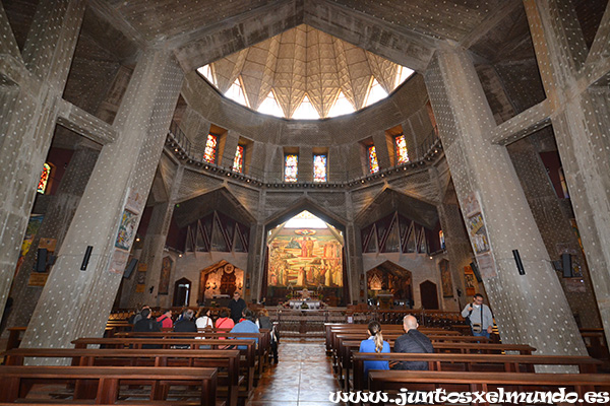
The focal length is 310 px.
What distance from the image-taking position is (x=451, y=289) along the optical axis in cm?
1648

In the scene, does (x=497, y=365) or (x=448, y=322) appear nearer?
(x=497, y=365)

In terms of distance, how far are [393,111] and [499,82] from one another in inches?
356

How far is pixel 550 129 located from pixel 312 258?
701 inches

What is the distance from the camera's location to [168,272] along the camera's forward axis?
1856 cm

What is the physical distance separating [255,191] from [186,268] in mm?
6619

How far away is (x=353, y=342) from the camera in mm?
4434

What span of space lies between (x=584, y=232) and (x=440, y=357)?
3.54m

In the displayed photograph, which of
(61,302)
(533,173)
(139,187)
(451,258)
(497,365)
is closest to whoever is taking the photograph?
(497,365)

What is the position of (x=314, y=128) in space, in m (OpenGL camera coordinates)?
(0.64, 4.95, -20.66)

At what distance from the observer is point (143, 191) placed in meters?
6.95

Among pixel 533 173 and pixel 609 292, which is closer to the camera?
pixel 609 292

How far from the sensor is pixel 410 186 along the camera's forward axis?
16.7 meters

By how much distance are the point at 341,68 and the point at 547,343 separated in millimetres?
18923

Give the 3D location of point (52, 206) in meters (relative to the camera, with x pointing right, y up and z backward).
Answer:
(-8.13, -0.11, -10.05)

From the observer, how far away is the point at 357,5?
27.1ft

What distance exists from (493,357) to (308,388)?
2654 millimetres

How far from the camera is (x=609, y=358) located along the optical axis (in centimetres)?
570

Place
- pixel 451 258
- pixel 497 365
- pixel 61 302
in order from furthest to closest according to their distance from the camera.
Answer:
pixel 451 258 → pixel 61 302 → pixel 497 365

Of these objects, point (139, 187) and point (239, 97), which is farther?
point (239, 97)

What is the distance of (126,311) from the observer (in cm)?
1289

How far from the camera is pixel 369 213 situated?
19109 mm

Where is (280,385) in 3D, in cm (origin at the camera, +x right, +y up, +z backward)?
(-38, -276, -473)
